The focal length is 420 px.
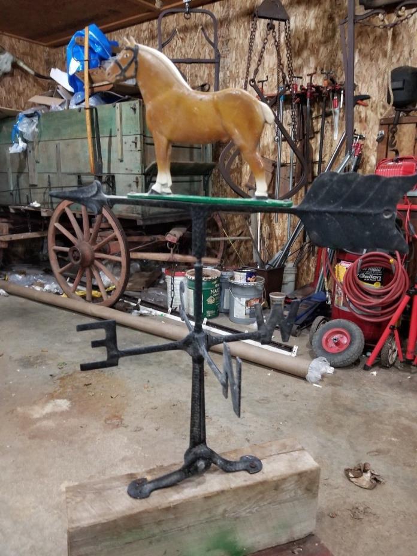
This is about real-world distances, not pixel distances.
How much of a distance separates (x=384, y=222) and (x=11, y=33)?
6.17 metres

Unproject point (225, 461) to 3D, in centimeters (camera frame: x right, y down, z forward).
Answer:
(5, 56, 128)

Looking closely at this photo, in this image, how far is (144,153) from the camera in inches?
139

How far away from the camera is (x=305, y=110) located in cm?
379

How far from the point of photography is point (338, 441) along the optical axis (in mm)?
2047

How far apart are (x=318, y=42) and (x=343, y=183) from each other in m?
3.45

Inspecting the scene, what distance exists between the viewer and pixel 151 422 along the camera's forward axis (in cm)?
220

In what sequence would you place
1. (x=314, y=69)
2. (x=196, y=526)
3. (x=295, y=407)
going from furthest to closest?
(x=314, y=69) > (x=295, y=407) > (x=196, y=526)

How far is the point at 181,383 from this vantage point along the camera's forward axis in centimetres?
260

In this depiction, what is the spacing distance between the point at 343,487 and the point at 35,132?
4.14 m

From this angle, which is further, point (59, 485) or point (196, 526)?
point (59, 485)

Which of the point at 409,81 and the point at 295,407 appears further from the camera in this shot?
the point at 409,81

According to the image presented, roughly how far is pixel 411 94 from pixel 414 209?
3.07ft

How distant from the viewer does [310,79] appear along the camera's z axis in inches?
152

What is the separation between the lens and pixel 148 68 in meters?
1.17

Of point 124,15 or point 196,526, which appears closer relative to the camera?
point 196,526

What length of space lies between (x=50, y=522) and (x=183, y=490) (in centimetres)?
71

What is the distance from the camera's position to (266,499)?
1.27 meters

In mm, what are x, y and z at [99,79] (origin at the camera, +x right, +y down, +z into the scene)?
(-910, -1662, 3531)

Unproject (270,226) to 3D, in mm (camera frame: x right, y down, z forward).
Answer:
(638, -527, 4340)

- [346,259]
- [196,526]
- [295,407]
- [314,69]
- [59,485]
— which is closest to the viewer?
[196,526]

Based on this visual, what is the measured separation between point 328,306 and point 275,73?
2.32m

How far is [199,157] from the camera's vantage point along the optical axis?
4078 mm
